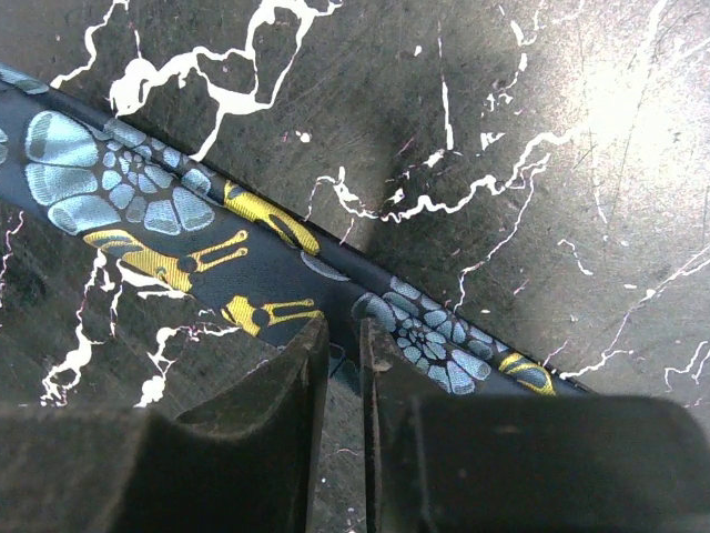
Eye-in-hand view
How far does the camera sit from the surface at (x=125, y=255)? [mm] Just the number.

144

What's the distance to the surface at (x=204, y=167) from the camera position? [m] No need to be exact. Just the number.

0.15

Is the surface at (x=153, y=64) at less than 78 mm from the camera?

No.

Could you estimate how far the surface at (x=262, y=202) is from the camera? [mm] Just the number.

147

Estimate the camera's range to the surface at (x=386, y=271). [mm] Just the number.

145

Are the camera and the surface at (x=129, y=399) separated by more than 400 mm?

No.

